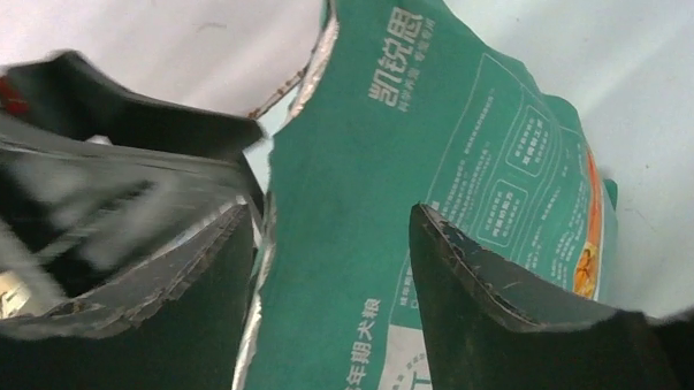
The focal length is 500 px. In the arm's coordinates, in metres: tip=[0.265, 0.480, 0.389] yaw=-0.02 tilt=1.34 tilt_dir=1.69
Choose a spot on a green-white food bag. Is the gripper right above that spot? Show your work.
Green-white food bag: at (427, 124)
Going straight down, the gripper lands at: (393, 247)
Gap right in the image ≈ 0.018 m
Gap up in the image ≈ 0.046 m
Image right, in the arm's axes = (cos(yaw), sin(yaw)) = (cos(-0.02), sin(-0.02)) = (1.000, -0.020)
Image up, in the arm's axes = (-sin(yaw), cos(yaw)) = (0.020, 1.000)
Move = gap right * image right + gap up * image up = 0.018 * (1.000, -0.020) + 0.046 * (0.020, 1.000) = (0.019, 0.046) m
Target = tip + move = (0.265, 0.480) + (0.019, 0.046) = (0.284, 0.526) m
Length of the move = sqrt(0.019^2 + 0.046^2) = 0.050 m
Lined up (within 0.02 m)? 0.050 >= 0.02, so no
